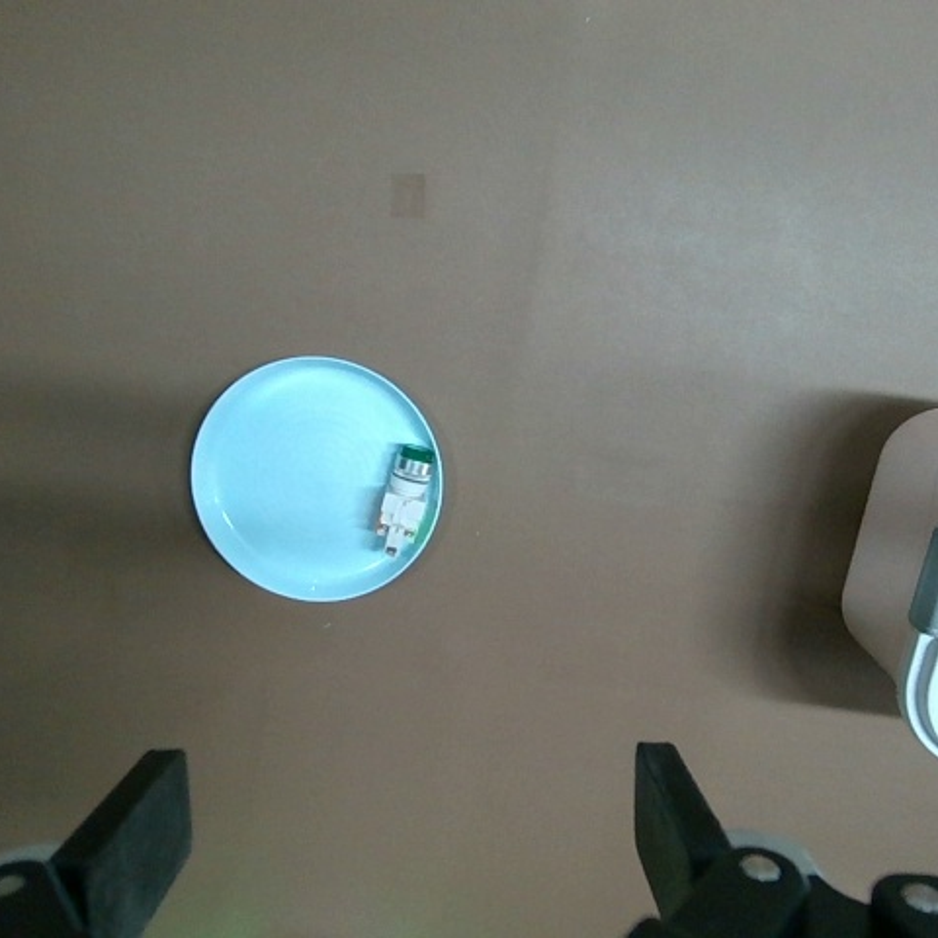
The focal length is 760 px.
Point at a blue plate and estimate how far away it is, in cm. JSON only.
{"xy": [298, 440], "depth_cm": 56.8}
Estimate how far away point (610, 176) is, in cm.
53.5
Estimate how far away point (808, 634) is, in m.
0.610
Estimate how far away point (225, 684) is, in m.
0.609
